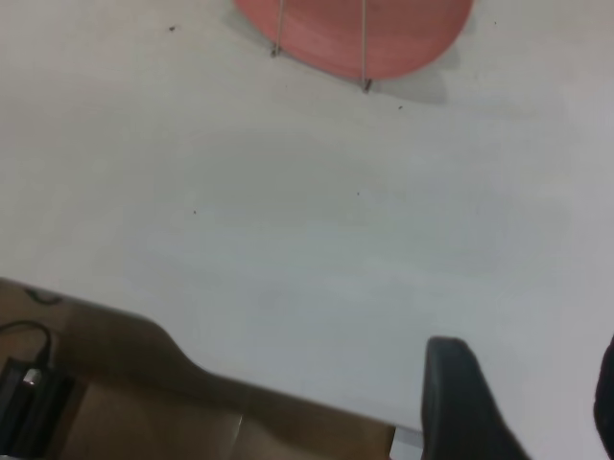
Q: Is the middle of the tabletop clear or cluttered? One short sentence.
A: The middle of the tabletop is clear apart from a few tiny specks.
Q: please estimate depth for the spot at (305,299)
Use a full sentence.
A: The camera sees the spot at (305,299) at a depth of 0.416 m.
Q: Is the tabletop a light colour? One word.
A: Yes
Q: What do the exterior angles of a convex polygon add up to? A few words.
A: 360 degrees
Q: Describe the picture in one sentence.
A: A pale tabletop seen from above has a reddish-pink round object with thin metal rods over it at the top edge, with dark gripper fingers at the lower right and a brown floor below.
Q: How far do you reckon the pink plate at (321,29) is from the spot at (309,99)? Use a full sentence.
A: The actual distance between the pink plate at (321,29) and the spot at (309,99) is close to 0.056 m.
